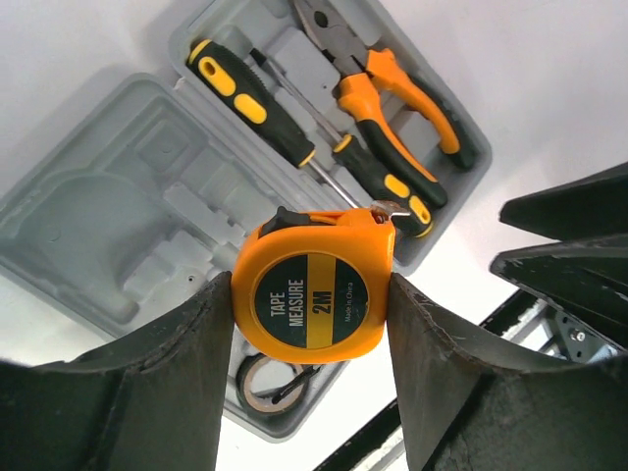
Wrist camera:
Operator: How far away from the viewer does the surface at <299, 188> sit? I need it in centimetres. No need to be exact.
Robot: Measured from the camera, the surface at <299, 188> is 23 centimetres away.
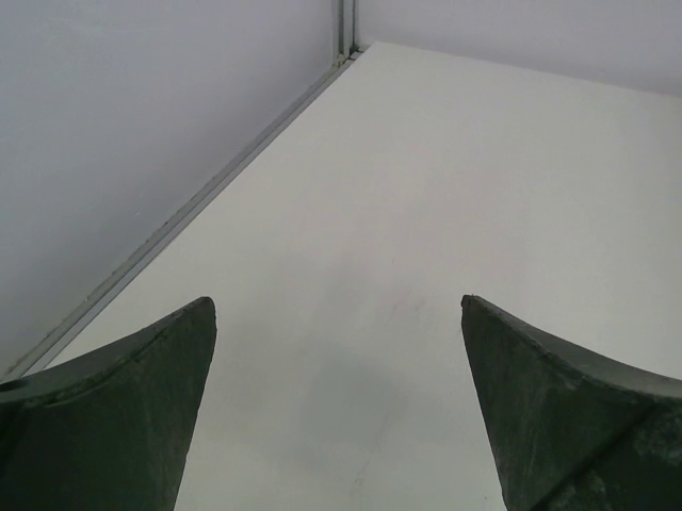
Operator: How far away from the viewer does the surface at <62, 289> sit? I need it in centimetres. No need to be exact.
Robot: Measured from the camera, the surface at <62, 289> is 34 centimetres away.
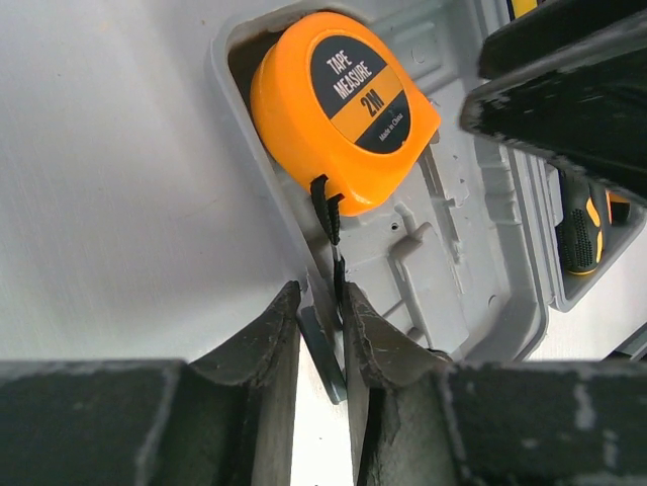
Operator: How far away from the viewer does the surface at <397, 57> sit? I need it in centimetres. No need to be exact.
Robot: Measured from the camera, the surface at <397, 57> is 16 centimetres away.
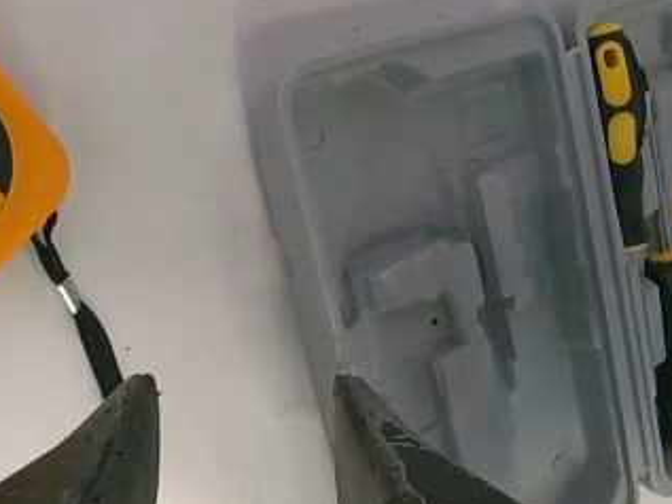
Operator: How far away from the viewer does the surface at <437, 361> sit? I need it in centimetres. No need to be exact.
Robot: Measured from the camera, the surface at <437, 361> is 27 centimetres away.
